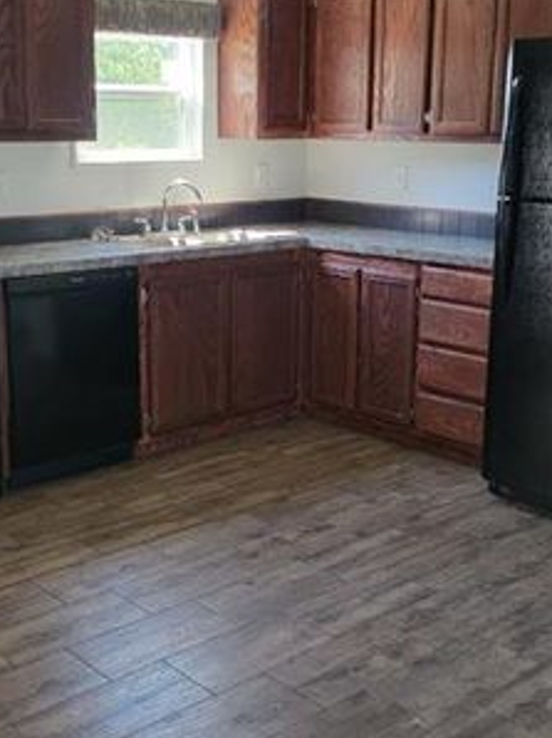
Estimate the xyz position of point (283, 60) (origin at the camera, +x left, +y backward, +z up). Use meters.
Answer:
(-0.04, -4.98, 1.53)

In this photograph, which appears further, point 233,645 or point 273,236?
point 273,236

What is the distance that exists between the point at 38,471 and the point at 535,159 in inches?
89.5

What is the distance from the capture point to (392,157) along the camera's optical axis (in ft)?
16.9

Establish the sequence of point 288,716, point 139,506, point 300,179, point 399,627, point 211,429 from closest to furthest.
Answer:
point 288,716, point 399,627, point 139,506, point 211,429, point 300,179

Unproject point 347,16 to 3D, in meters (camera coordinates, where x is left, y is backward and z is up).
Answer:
(-0.35, -4.86, 1.70)

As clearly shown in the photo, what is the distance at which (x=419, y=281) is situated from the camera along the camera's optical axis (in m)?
4.45

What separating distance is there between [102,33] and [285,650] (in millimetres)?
2985

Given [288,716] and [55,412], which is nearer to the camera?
[288,716]

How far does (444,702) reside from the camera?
266cm

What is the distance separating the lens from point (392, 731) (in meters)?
2.53

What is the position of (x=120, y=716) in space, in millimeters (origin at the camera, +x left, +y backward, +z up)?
(392, -2564, -870)

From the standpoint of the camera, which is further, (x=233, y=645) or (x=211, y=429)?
(x=211, y=429)

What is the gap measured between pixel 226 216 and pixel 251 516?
1947 millimetres

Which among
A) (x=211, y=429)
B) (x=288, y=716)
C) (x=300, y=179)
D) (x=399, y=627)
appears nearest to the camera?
(x=288, y=716)

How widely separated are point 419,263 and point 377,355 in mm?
496

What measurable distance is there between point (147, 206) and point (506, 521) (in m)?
2.28

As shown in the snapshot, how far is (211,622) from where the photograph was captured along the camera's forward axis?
3044 mm

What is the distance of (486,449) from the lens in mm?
4045

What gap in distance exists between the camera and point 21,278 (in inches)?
153

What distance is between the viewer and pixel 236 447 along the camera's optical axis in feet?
15.4

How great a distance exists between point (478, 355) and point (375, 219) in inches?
51.4

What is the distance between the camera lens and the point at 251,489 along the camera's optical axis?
13.6ft
